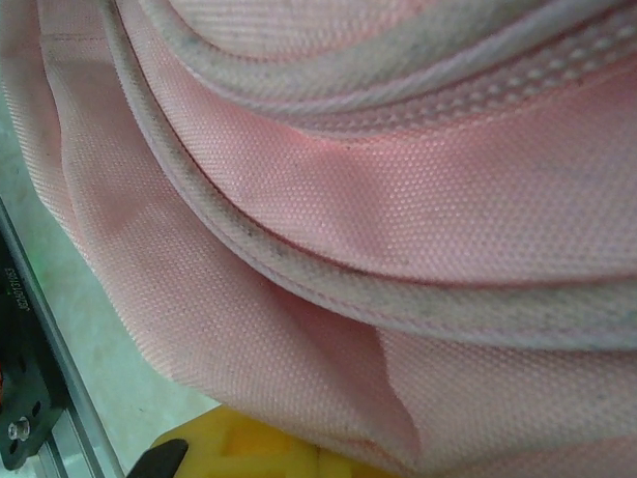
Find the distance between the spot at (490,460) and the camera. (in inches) 2.2 in, roughly.
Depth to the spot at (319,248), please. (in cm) Around 7.0 cm.
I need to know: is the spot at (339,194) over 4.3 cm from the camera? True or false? true
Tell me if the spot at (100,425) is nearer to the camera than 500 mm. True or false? true
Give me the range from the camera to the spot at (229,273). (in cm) About 7.4 cm.
